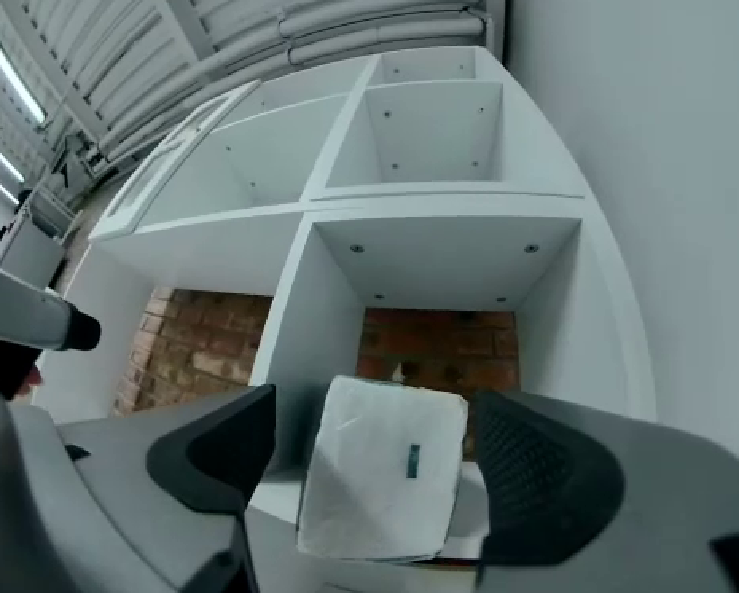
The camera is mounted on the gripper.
Measured from the camera, is the point at <421, 179> farther than the point at <414, 136>? Answer yes or no.
Answer:
yes
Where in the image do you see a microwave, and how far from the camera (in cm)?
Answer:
no microwave in view
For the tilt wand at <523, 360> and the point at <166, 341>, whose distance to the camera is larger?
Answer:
no tilt wand in view
Depth estimate for the point at <335, 188>, please. Give it in cm.
Answer:
24.0 centimeters
Taking depth into account, what's the distance between the cubby at <445, 255> and the point at <300, 377>, in cm?
Answer:
18.9 centimeters
